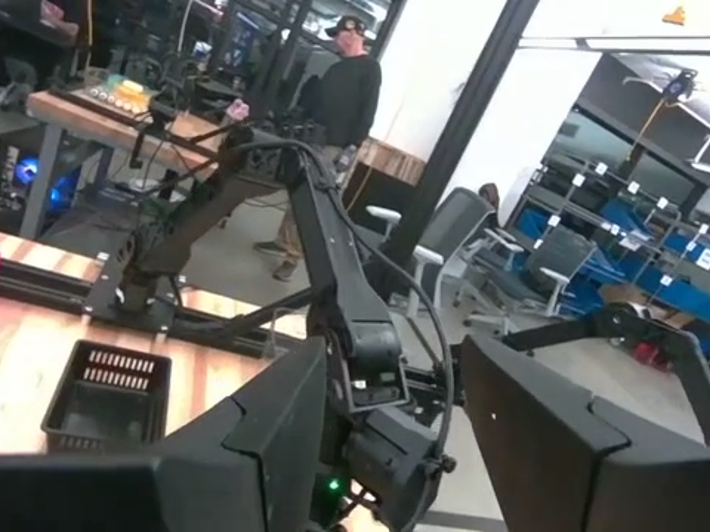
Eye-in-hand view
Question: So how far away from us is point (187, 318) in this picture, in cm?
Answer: I'd estimate 78.8 cm.

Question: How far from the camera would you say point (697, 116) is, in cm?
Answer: The depth is 494.2 cm.

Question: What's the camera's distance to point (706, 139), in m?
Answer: Close to 4.964 m.

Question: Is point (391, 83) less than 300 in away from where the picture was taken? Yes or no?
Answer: yes

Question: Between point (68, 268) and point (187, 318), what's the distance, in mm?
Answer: That's roughly 220 mm.

